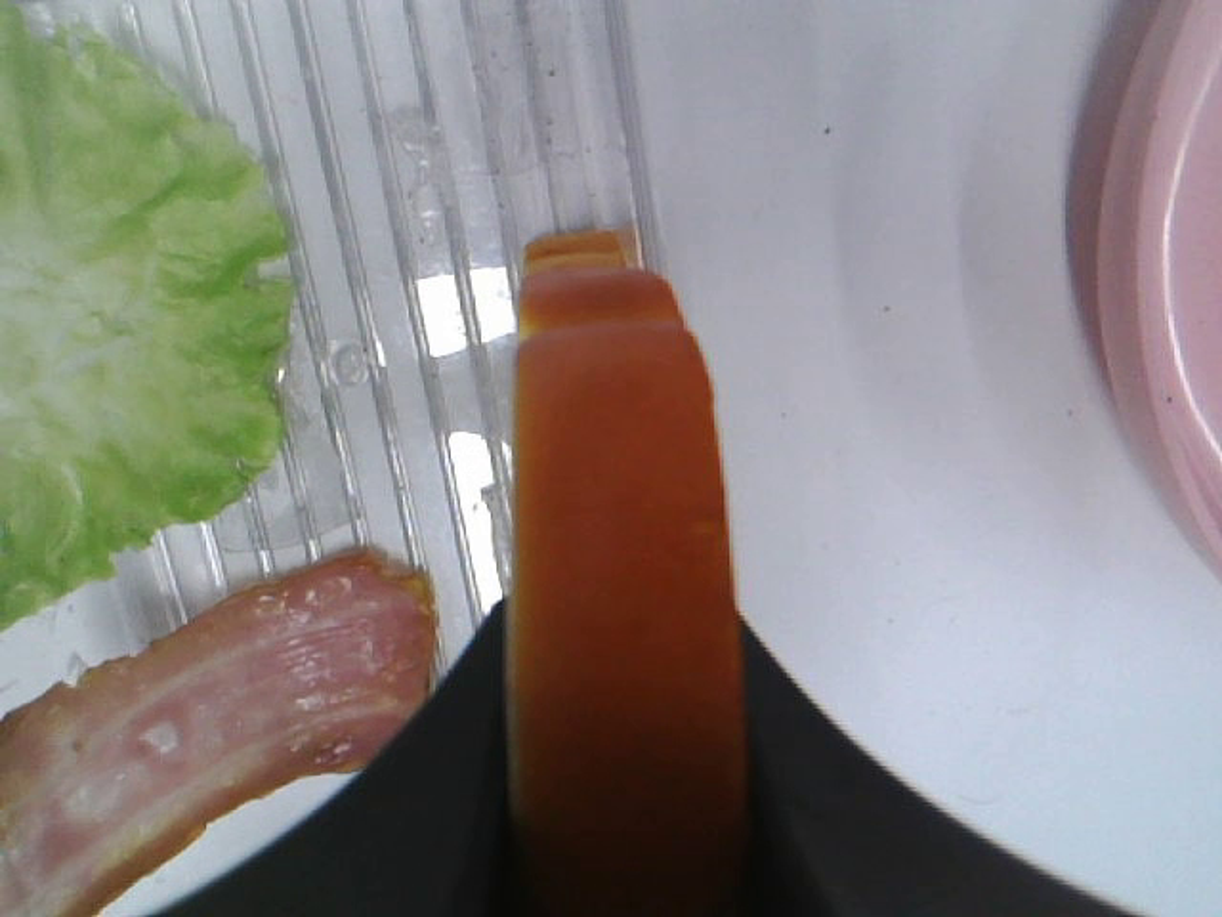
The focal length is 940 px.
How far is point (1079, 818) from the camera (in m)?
0.23
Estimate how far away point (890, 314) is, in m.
0.20
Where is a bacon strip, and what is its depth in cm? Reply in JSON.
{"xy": [287, 686], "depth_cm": 20.9}
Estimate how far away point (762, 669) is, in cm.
9.6
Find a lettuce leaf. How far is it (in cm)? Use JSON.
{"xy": [142, 319], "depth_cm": 18.8}
